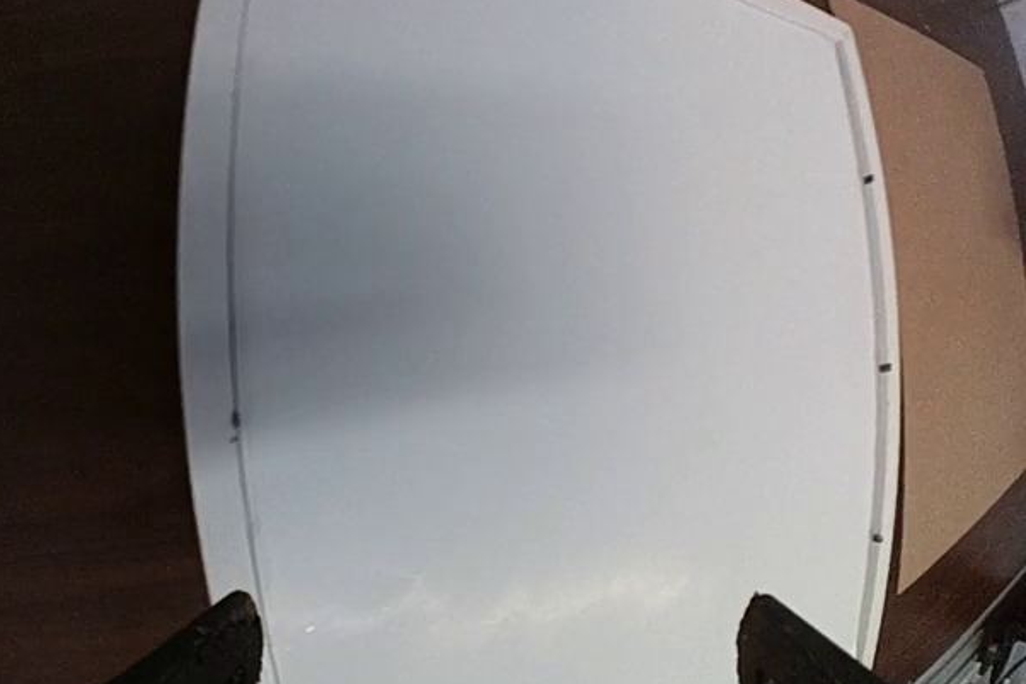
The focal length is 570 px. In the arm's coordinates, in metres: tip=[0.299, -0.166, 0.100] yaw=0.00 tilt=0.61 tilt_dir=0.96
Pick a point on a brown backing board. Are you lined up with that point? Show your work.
Brown backing board: at (948, 183)
Spot straight below the gripper: (397, 518)
Error right in the picture ~ 0.397 m
Error up in the picture ~ 0.184 m
Picture right, in the arm's axes = (cos(yaw), sin(yaw)) = (cos(0.00), sin(0.00)) = (1.000, 0.000)
Picture up, in the arm's axes = (-sin(yaw), cos(yaw)) = (0.000, 1.000)
Move = error right * picture right + error up * picture up = 0.397 * (1.000, 0.000) + 0.184 * (0.000, 1.000) = (0.397, 0.184) m
Target = tip + move = (0.299, -0.166) + (0.397, 0.184) = (0.696, 0.018) m
Distance to move = sqrt(0.397**2 + 0.184**2) = 0.438 m
Lined up (within 0.02 m)? 0.438 >= 0.02, so no
